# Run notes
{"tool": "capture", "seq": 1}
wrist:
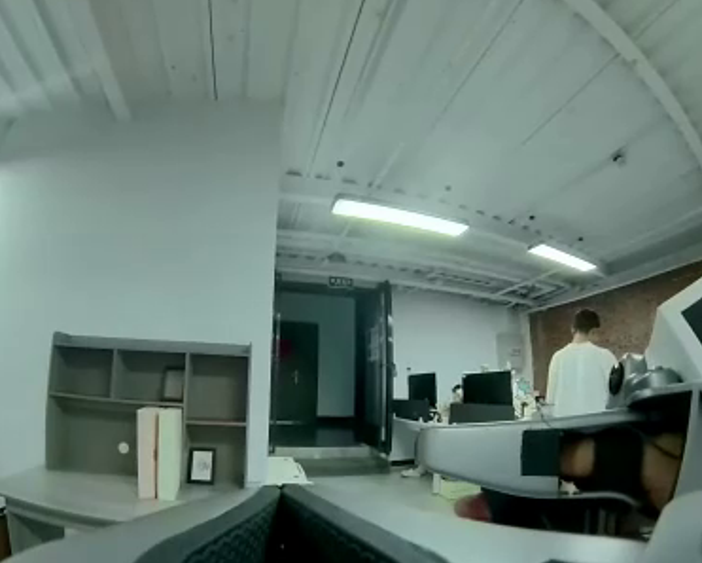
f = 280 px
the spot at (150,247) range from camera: 1.1 meters
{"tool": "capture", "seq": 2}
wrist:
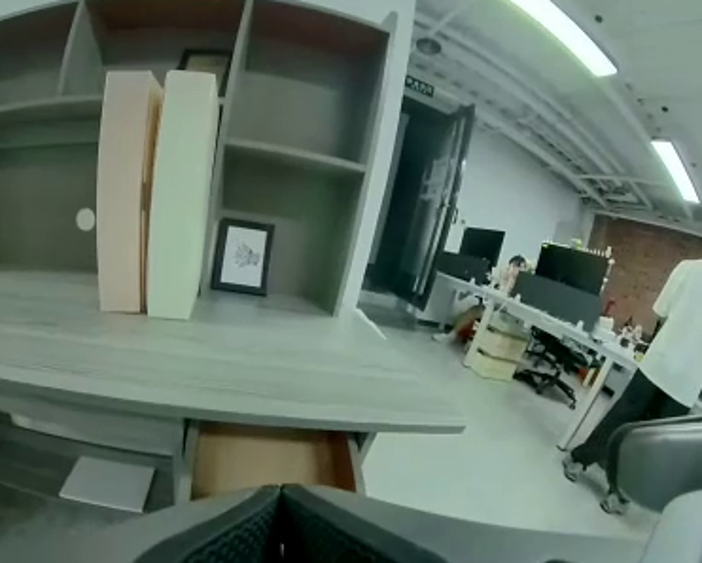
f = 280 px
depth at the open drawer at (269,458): 0.3 meters
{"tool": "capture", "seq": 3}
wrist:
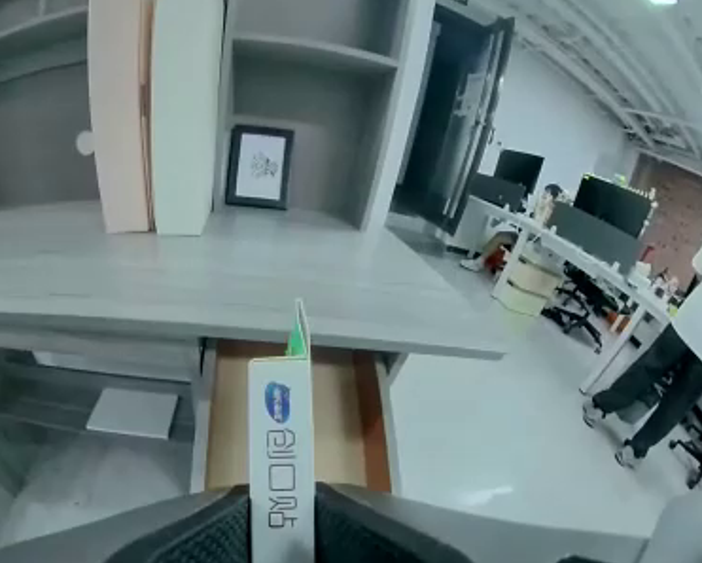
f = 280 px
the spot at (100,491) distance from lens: 0.4 meters
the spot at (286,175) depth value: 0.5 meters
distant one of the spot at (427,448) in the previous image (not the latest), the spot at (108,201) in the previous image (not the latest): the spot at (427,448) in the previous image (not the latest)
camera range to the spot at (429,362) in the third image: 1.5 meters
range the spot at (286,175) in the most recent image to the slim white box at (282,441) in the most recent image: 0.5 meters
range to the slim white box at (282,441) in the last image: 0.1 meters
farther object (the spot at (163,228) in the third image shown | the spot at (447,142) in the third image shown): the spot at (447,142) in the third image shown
